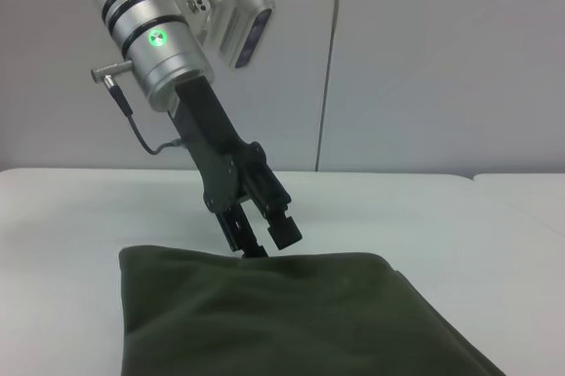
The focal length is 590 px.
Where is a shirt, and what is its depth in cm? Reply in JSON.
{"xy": [292, 361], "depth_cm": 37.1}
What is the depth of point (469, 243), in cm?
60.1
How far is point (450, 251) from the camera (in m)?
0.576
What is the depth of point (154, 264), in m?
0.473
